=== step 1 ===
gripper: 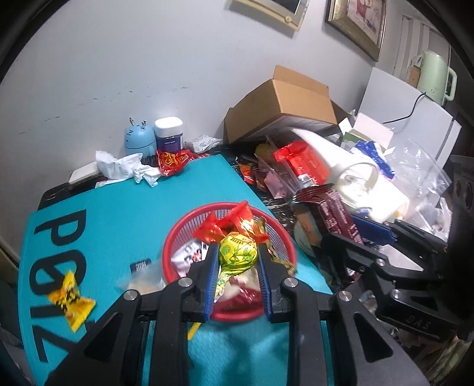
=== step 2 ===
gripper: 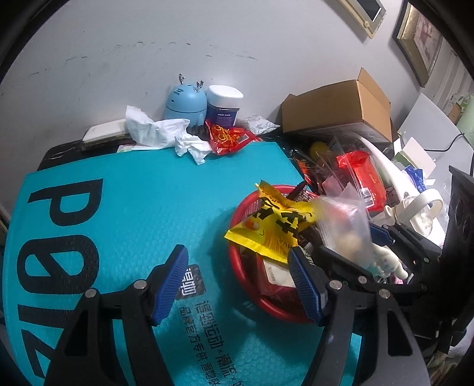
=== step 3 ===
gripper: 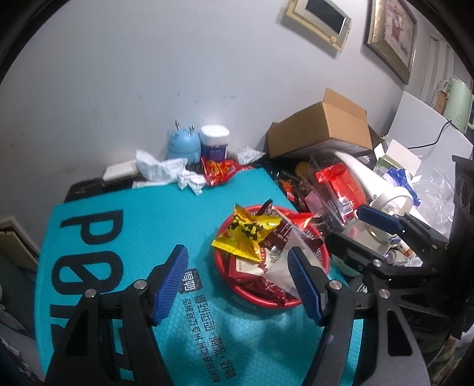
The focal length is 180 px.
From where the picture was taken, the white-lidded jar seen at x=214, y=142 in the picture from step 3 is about 42.4 cm away.
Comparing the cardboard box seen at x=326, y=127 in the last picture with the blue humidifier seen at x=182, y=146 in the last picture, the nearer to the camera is the cardboard box.
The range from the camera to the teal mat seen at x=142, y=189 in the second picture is 24.5 cm.
